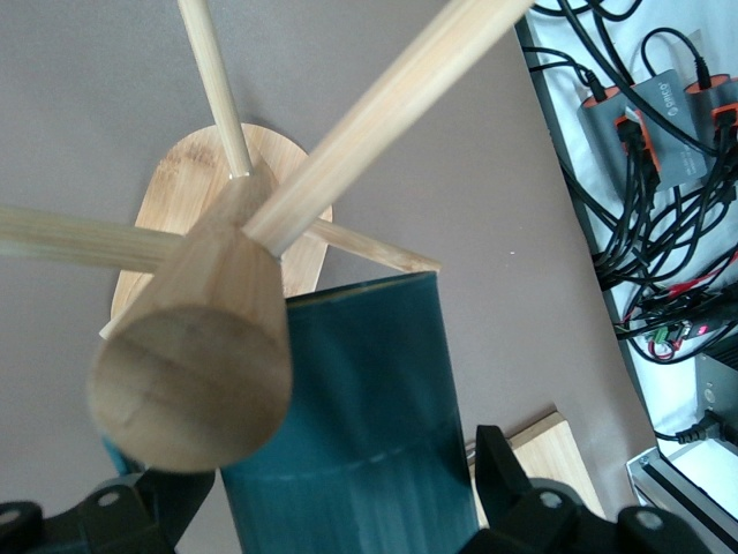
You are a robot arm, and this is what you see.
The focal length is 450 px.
The dark teal cup lies roughly 2.3 inches from the fingertips.
